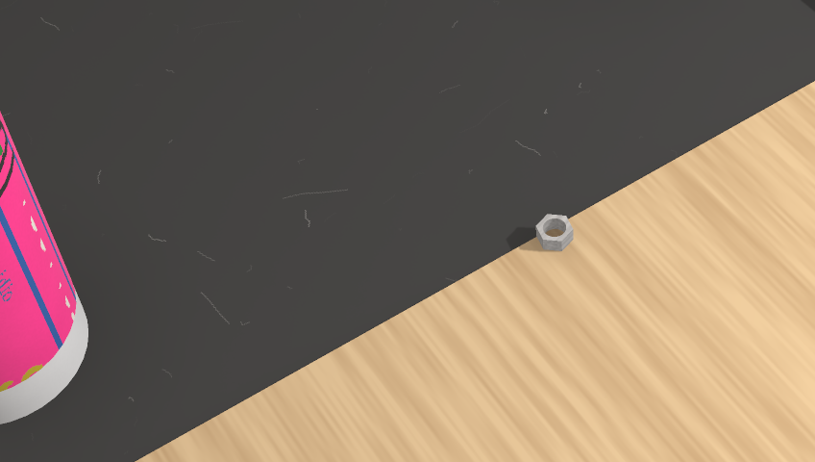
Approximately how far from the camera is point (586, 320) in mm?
471

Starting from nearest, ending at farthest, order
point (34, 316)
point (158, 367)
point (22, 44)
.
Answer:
point (34, 316) → point (158, 367) → point (22, 44)

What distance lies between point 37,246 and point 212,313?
0.214ft

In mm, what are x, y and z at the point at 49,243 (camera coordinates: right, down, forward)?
(-98, 4, 451)

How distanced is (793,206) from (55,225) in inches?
8.87

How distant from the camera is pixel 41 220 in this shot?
1.462 feet

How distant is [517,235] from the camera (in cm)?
49.4

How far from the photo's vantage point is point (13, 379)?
0.46 m

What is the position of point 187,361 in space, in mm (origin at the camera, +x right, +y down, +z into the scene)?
(-63, 38, 477)

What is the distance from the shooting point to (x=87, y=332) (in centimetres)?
48.5

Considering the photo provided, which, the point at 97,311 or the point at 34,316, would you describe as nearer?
the point at 34,316

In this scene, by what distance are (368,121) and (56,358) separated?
0.421 feet

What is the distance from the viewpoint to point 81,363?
0.48 metres

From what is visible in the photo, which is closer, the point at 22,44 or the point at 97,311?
the point at 97,311

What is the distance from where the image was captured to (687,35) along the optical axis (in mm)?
538

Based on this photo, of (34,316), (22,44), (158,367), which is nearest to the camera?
(34,316)

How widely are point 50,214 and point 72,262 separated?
22 mm

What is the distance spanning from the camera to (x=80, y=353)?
1.568 ft

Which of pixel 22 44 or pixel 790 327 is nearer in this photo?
pixel 790 327

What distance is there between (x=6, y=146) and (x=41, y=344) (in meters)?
0.07

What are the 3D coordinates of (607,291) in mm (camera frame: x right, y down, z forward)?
(58, 17, 476)

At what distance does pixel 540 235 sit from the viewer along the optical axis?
1.591 ft

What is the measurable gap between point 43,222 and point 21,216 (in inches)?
0.76
